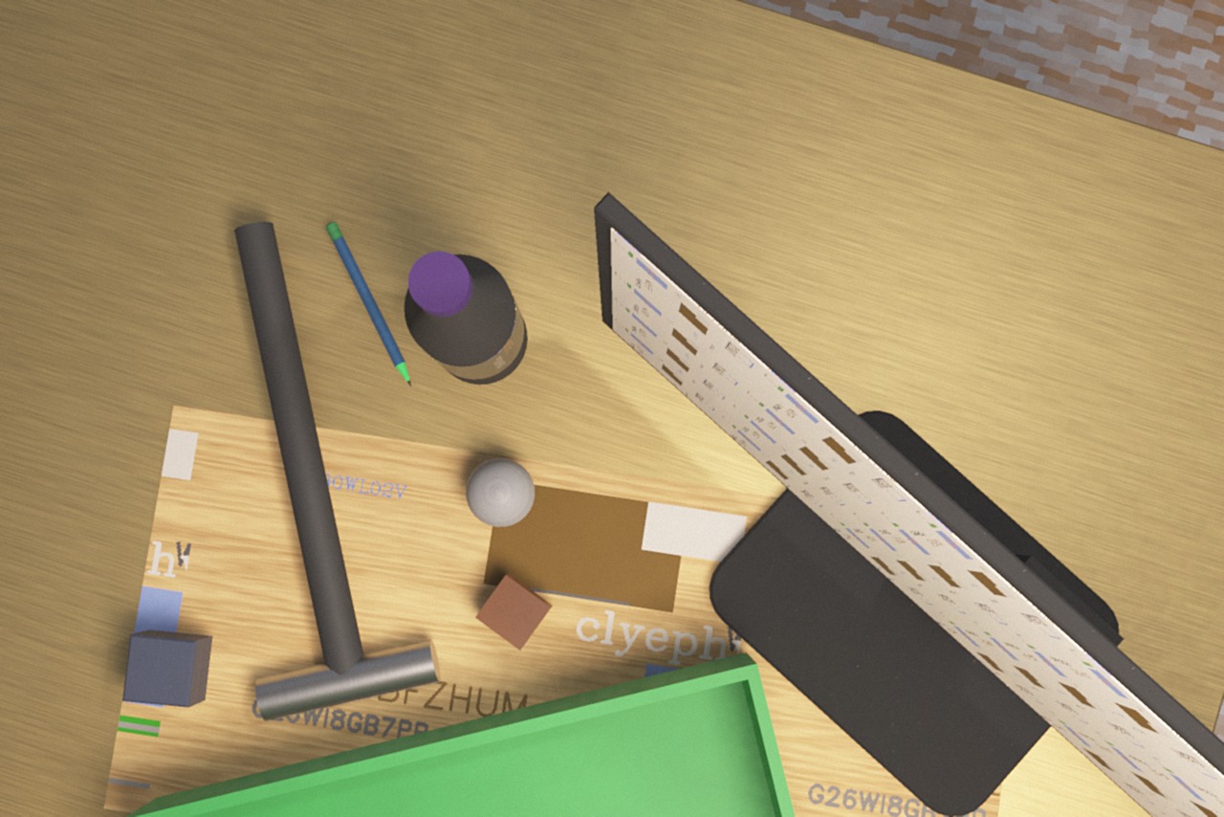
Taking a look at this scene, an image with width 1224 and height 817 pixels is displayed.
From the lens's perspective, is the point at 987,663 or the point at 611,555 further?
the point at 611,555

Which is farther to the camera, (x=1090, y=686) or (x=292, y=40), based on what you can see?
(x=292, y=40)

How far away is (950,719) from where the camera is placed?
94.4 cm

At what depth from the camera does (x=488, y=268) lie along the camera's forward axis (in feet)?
2.714

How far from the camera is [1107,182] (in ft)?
3.211

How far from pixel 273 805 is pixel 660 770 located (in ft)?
0.794

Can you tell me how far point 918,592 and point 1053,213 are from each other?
31.1cm

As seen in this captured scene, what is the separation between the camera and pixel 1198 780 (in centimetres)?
59.8

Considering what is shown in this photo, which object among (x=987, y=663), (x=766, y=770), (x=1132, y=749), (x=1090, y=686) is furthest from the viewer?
(x=766, y=770)

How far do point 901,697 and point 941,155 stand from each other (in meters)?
0.346

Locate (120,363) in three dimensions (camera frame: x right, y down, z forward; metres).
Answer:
(-0.314, -0.029, 0.972)

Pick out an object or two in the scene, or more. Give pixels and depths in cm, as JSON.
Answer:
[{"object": "hammer", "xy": [314, 517], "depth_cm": 93.9}, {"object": "monitor", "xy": [920, 549], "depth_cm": 65.3}]

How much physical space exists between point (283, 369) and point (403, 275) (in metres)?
0.098

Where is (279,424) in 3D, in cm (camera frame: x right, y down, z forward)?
(-20.7, 1.0, 94.5)

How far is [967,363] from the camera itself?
0.971m

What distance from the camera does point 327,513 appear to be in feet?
3.096

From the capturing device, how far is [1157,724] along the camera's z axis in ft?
1.840

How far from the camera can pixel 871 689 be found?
94.5cm
